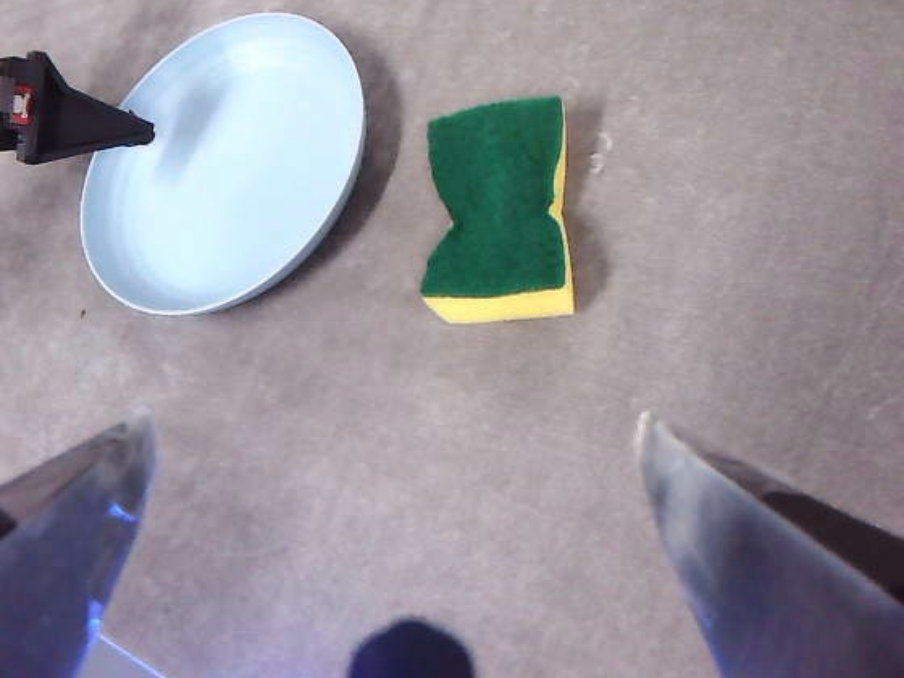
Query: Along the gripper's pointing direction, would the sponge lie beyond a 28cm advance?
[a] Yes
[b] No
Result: b
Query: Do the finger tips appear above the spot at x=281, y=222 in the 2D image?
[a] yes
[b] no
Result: b
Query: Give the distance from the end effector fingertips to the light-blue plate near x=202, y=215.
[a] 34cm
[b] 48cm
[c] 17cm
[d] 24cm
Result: a
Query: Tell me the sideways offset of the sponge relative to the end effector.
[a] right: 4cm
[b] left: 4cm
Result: a
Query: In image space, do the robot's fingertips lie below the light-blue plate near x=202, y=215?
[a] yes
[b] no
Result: a
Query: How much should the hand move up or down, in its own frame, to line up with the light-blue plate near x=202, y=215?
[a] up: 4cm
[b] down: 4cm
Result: b
